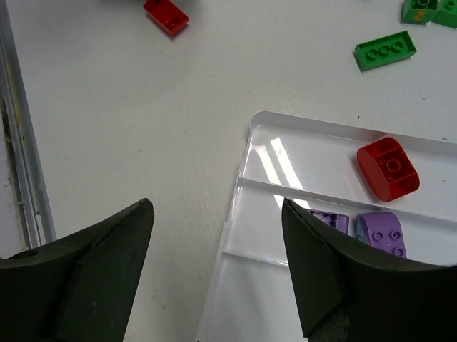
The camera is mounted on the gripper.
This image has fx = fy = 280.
Q: In the camera image, with column numbers increasing leftward, does the purple brick near 378,229 have a larger or smaller column number than the gripper?
A: Smaller
Q: Would turning the camera right swing it away from or toward the purple brick near 378,229?
A: Toward
Q: Suppose I mirror this picture across its horizontal axis. Would the white tray near 300,158 then appear on the right or left?
A: Right
Q: Which direction in the picture, right or left, would the green lego near 394,48 travel if it were pushed directly away from the gripper?
A: Right
